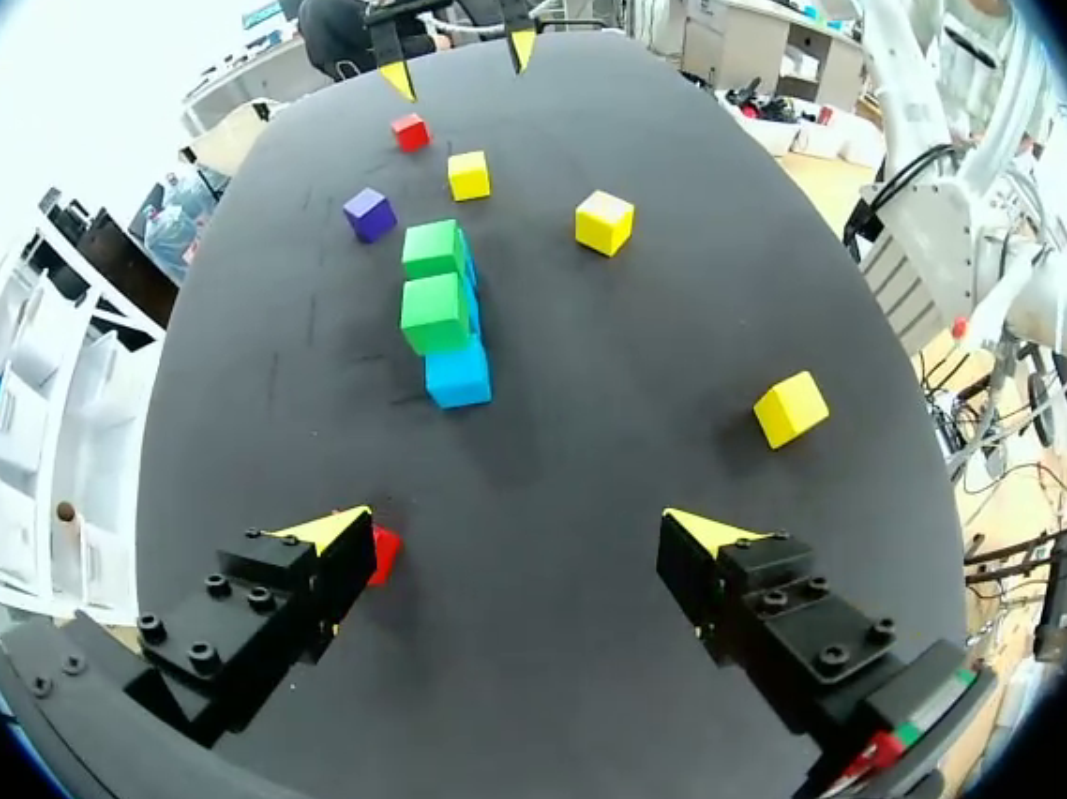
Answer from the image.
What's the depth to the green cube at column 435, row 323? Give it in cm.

18.9 cm

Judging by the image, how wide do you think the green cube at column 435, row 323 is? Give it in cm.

3.3 cm

